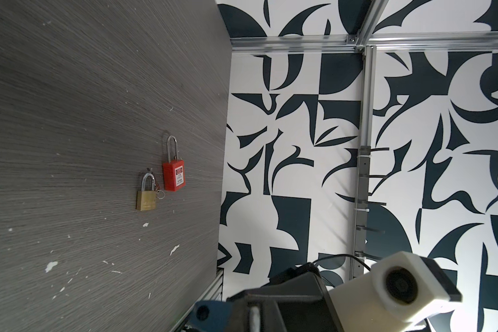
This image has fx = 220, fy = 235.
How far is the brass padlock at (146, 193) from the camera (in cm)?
32.4
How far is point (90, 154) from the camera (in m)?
0.238
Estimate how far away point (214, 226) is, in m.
0.675
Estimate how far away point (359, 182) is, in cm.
69.1
